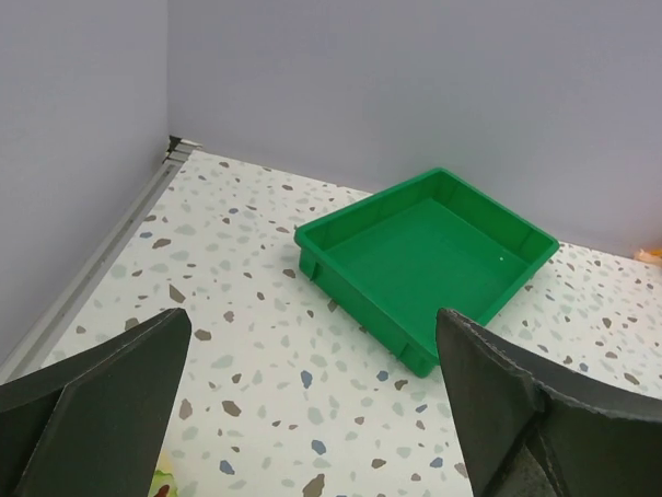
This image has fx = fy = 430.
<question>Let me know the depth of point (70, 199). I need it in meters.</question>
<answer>0.494m</answer>
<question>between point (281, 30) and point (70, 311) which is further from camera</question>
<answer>point (281, 30)</answer>
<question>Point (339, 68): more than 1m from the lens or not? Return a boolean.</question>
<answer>false</answer>
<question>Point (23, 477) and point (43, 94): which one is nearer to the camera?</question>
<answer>point (23, 477)</answer>
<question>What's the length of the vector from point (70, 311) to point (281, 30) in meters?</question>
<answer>0.491m</answer>
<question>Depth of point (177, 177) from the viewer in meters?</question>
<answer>0.671m</answer>
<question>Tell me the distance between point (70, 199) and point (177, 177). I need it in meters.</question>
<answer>0.195m</answer>
